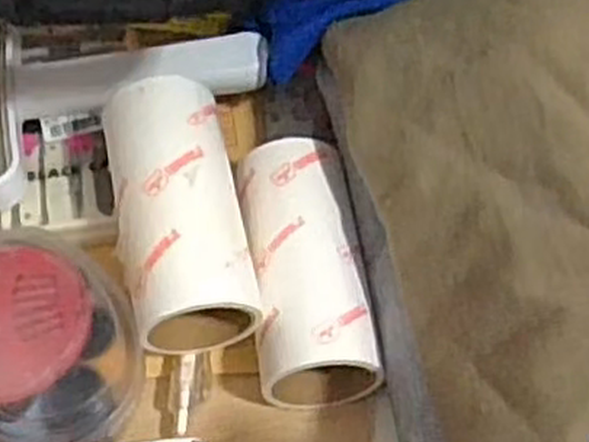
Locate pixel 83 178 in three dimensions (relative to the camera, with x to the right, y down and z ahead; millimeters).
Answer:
(-90, -18, 389)

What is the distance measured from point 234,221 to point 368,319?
0.205 ft

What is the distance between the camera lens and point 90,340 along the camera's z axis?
1.086 feet

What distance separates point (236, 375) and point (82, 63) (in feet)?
0.52

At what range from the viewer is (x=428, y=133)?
0.33 m

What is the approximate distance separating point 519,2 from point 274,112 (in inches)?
5.38

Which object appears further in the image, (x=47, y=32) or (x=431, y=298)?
(x=47, y=32)

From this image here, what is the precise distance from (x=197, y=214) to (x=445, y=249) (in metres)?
0.09

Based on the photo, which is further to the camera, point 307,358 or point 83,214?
point 83,214

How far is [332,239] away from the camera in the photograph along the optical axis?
34.8cm

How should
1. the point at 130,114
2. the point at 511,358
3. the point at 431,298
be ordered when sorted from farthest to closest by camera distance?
the point at 130,114
the point at 431,298
the point at 511,358

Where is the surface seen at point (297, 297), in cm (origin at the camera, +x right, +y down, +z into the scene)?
(0.1, 2.8, 33.5)

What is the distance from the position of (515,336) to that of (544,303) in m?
0.01

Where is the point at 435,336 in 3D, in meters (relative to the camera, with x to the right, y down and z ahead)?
(0.048, 0.040, 0.310)

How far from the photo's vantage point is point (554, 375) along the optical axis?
266 mm

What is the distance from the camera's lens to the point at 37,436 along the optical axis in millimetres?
324

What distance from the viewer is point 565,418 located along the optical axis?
0.26 meters

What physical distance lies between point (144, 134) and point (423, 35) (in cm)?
11.5

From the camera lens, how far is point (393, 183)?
1.088 feet

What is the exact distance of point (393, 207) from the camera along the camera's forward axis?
1.084ft

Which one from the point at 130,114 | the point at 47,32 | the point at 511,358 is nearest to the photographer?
the point at 511,358

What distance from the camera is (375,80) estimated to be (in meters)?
0.35
